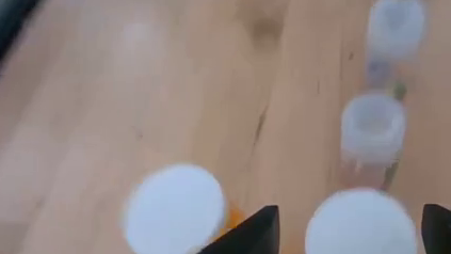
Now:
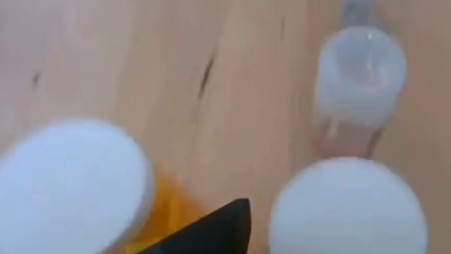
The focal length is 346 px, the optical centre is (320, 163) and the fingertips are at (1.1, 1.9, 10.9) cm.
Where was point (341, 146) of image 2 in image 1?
[363, 181]
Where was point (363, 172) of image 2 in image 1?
[370, 199]
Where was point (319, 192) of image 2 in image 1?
[340, 213]
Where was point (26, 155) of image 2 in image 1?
[153, 189]
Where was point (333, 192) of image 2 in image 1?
[349, 213]
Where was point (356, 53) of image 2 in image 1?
[370, 113]
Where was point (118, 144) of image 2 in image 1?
[208, 181]
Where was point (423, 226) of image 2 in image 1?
[415, 240]
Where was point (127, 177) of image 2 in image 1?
[210, 204]
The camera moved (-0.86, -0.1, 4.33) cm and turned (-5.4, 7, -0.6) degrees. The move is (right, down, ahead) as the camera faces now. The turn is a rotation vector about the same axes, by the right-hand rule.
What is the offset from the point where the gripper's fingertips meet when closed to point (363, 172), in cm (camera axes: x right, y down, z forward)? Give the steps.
Match in image 1: (370, 199)
Lens distortion: small
Without the rotation = (370, 199) rotated by (5.4, -7, 0.6) degrees = (327, 166)
Disparity in x = 327 − 363 = -36 px
Pixels from centre = 327 − 320 = 7 px
Depth = (focal length × move right − pixels from centre × move ahead) / disparity = (346 × (-0.86) − 7 × 4.33) / (-36) = (-297.56 − 30.31) / (-36) = -327.87 / (-36) = 9.1 cm
Right of the camera = (x − centre x) × depth / focal length = (363 − 320) × 9.1 / 346 = 1.1 cm
Down from the camera = (y − centre y) × depth / focal length = (172 − 163) × 9.1 / 346 = 0.2 cm
From the fingertips = (right, down, depth) − fingertips = (1.1, 0.2, 9.1) − (1.1, 1.9, 10.9) = (0.0, -1.7, -1.8) cm
Is that point where the fingertips would close? no
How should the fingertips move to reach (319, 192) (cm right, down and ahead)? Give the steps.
Match in image 1: (340, 213)
Lens distortion: small
Without the rotation = (340, 213) rotated by (5.4, -7, 0.6) degrees = (297, 180)
Disparity in x = 297 − 319 = -22 px
Pixels from centre = 297 − 320 = -23 px
Depth = (focal length × move right − pixels from centre × move ahead) / disparity = (346 × (-0.86) − (-23) × 4.33) / (-22) = (-297.56 − (-99.59)) / (-22) = -197.97 / (-22) = 9.0 cm
Right of the camera = (x − centre x) × depth / focal length = (319 − 320) × 9.0 / 346 = 0.0 cm
Down from the camera = (y − centre y) × depth / focal length = (192 − 163) × 9.0 / 346 = 0.8 cm
From the fingertips = (right, down, depth) − fingertips = (0.0, 0.8, 9.0) − (1.1, 1.9, 10.9) = (-1.1, -1.1, -1.9) cm
Is that point where the fingertips would close? maybe
